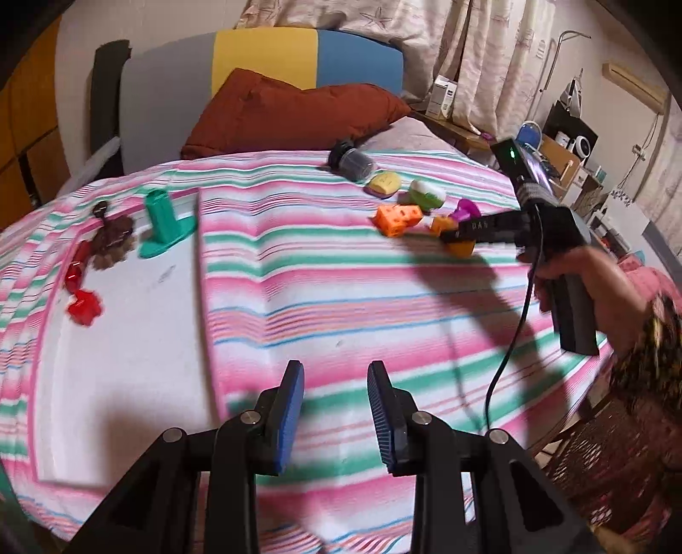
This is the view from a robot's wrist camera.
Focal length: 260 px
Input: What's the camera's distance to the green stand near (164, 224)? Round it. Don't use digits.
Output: Twenty-one centimetres.
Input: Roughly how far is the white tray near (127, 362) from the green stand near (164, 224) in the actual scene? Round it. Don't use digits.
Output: Fourteen centimetres.
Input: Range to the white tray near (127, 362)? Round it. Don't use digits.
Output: Fifteen centimetres.
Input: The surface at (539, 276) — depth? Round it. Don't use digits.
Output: Nineteen centimetres.
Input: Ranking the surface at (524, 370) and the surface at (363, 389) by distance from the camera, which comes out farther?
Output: The surface at (524, 370).
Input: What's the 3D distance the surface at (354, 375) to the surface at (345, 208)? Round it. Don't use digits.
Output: Twenty-two centimetres.
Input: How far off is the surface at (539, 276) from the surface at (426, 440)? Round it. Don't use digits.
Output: Twenty-two centimetres.
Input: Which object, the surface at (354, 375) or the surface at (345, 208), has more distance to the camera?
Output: The surface at (345, 208).
